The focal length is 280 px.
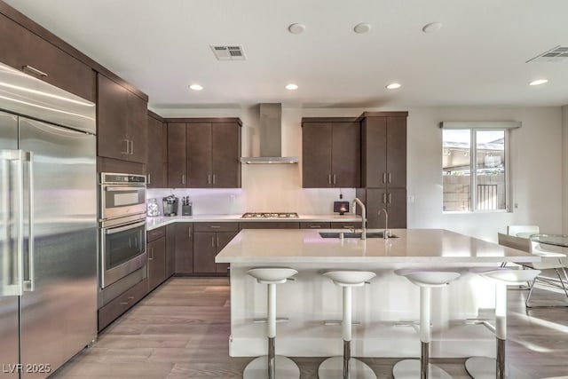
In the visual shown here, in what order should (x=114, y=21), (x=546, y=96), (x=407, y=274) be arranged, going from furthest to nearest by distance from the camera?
(x=546, y=96) > (x=114, y=21) > (x=407, y=274)

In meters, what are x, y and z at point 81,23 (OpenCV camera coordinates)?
(-1.68, -1.37, 2.29)

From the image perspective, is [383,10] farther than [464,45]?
No

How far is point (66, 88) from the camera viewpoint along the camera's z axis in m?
2.17

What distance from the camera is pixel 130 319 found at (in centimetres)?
293

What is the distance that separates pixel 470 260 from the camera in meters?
1.84

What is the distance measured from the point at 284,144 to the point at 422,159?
94.7 inches

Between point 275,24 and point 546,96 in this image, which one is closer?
point 275,24

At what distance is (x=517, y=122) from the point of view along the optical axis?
15.4 ft

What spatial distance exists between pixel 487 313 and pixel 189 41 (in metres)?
3.51

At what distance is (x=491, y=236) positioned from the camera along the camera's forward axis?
190 inches

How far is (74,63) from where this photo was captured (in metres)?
2.25

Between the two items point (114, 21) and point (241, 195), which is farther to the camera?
point (241, 195)

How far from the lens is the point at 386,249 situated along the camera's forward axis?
208cm

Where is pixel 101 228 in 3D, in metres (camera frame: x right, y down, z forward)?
(-1.66, 0.36, 2.52)

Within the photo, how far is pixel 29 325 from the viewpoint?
180 centimetres

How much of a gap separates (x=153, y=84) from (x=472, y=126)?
199 inches

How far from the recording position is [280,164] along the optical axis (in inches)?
191

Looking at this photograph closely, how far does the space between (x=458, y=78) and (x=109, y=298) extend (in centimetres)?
466

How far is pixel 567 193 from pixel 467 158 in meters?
1.66

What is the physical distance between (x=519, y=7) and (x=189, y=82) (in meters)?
3.32

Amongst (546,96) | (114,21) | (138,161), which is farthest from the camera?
(546,96)

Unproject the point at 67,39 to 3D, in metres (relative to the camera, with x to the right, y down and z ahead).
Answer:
(-1.99, -1.38, 2.55)
